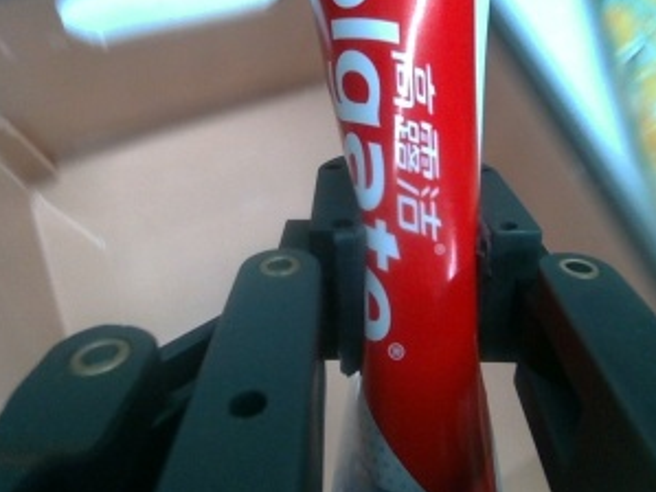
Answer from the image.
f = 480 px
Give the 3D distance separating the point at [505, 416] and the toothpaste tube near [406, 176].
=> Estimated: 155 mm.
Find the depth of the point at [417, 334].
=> The depth is 82 mm.
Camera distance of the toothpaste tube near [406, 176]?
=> The depth is 81 mm.
